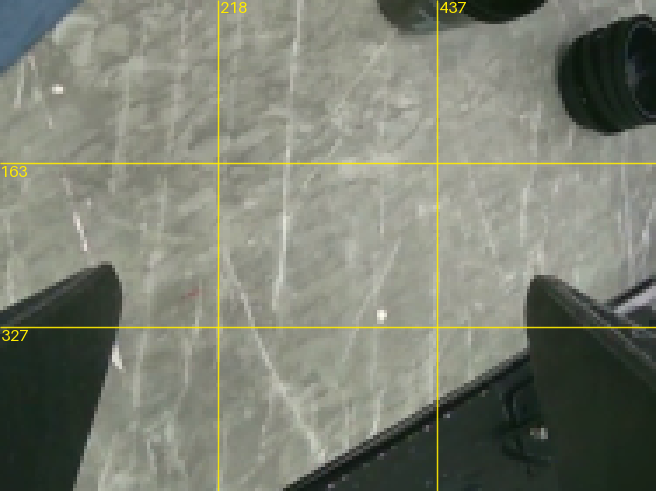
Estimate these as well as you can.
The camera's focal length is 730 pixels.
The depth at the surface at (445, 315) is 522 millimetres.
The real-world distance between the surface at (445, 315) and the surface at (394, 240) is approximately 71 millimetres.
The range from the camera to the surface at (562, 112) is 606 millimetres.
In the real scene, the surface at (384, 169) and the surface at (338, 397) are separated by 154 millimetres, point to point.
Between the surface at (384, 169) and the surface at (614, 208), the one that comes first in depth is the surface at (384, 169).
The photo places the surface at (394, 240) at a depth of 499 millimetres.
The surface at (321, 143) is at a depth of 468 millimetres.
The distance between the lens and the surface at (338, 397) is 468 millimetres.
